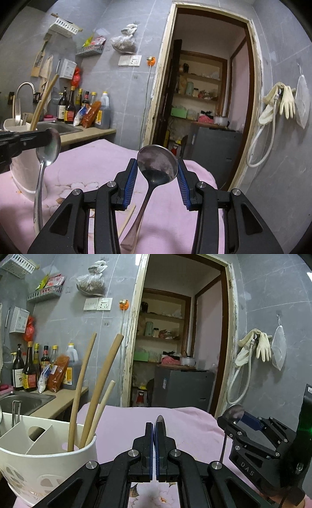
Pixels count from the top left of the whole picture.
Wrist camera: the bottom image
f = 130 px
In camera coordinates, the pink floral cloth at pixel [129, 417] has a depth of 40.6 centimeters.
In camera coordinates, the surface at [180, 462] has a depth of 6.7 centimeters.
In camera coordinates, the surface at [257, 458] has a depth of 9.2 centimeters.
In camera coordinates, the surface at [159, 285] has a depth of 178.2 centimeters.
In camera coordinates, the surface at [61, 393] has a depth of 53.7 centimeters.
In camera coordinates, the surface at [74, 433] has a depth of 11.8 centimeters.
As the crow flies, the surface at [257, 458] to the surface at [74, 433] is 19.9 centimeters.
